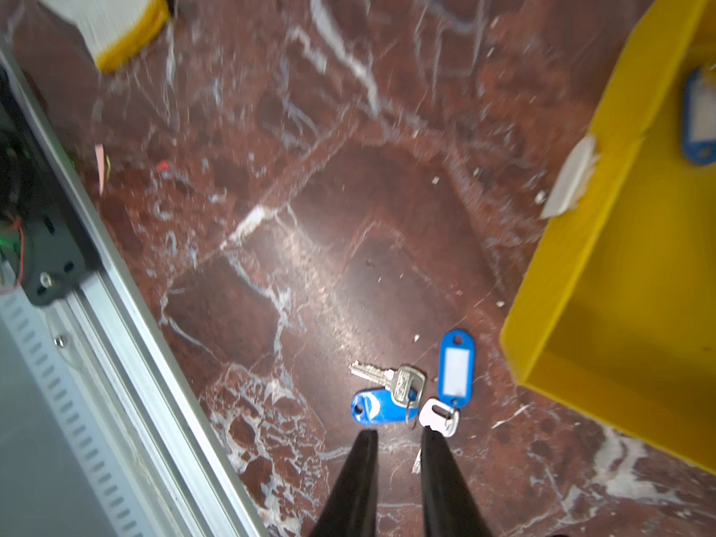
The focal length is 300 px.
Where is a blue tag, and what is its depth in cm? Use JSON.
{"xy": [457, 345], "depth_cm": 19.9}
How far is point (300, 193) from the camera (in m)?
0.21
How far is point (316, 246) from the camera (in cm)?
21.3
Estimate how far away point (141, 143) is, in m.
0.23
